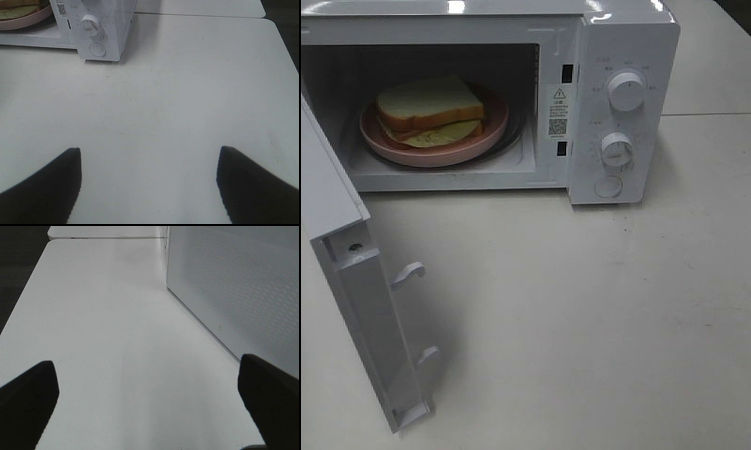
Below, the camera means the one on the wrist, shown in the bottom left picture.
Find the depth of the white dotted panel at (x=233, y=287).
13.9in
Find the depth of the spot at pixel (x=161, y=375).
15.8in
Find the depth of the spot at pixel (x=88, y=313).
19.8in
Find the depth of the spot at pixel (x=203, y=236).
14.8in
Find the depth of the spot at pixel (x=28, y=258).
80.3in
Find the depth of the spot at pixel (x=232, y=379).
15.4in
